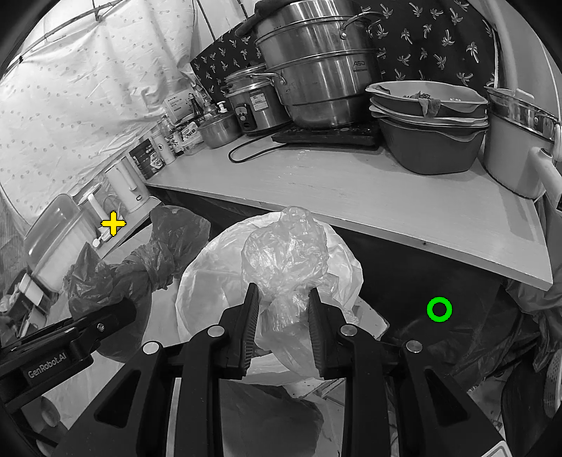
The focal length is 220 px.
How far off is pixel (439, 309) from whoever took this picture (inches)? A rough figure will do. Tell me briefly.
15 in from the camera.
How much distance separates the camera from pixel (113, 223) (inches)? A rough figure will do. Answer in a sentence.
The depth is 29 in.
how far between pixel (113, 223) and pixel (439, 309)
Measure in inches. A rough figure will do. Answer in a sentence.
They're about 46 in apart.
